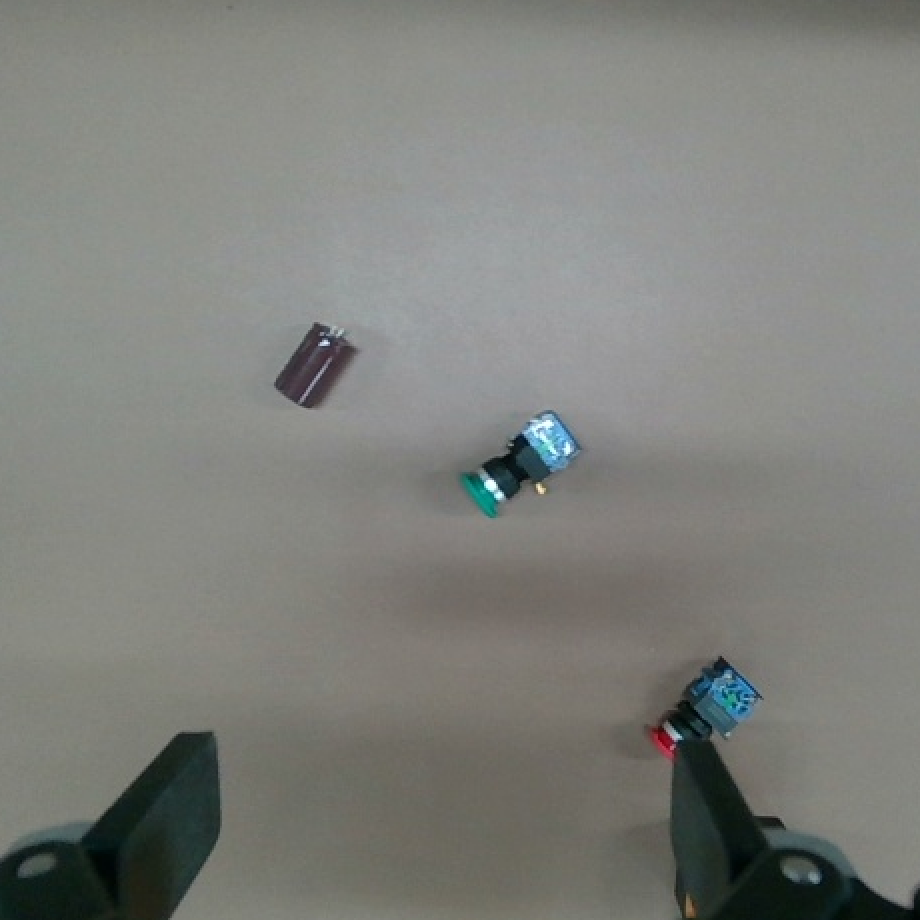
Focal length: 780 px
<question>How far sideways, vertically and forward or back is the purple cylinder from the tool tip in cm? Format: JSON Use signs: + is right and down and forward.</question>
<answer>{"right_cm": -10.3, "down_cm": -9.6, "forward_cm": 35.3}</answer>
